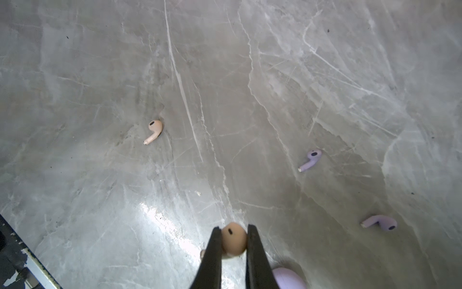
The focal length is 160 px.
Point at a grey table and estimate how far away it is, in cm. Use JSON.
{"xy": [100, 74], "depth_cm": 22.9}
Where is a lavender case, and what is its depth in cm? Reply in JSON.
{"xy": [287, 278], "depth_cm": 16.3}
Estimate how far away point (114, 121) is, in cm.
21.6
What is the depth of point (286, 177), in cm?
19.9
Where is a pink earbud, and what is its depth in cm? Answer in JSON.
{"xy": [233, 242], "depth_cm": 9.0}
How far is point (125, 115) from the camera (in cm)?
21.7
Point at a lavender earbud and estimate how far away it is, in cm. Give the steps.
Position in the image: (311, 159)
Edges: (300, 171), (319, 149)
Size in pixels = √((319 - 300)² + (171 - 149)²) = 29 px
True size ≈ 3.3 cm
Distance from the camera = focal length · true size / size in pixels = 160 · 3.3 / 29 = 18.2 cm
